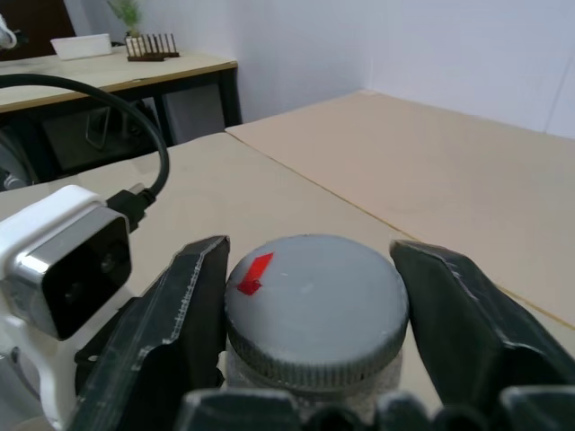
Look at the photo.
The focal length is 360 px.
Q: Find the depth of point 295,327.
Options: 37 mm | 8 mm | 17 mm | 77 mm
A: 77 mm
Q: What is the depth value of point 278,342?
Options: 157 mm | 75 mm
A: 75 mm
Q: Is point 84,241 or point 285,329 the nearer one?
Options: point 285,329 | point 84,241
A: point 285,329
Q: Estimate the real-world distance between point 31,354 and point 367,402.
Options: 239 mm | 124 mm | 892 mm | 462 mm
A: 124 mm
Q: Estimate the real-world distance between point 84,241 and point 285,329.
Options: 79 mm | 153 mm
A: 79 mm
Q: Can you estimate how far point 273,316 is from point 295,327? (in millimeters)
A: 6 mm.
Q: How far away from the viewer does point 31,354 sit?
Options: 39 mm | 131 mm | 58 mm | 87 mm
A: 131 mm
Q: distance camera point 367,402
Options: 76 mm | 220 mm | 129 mm
A: 76 mm
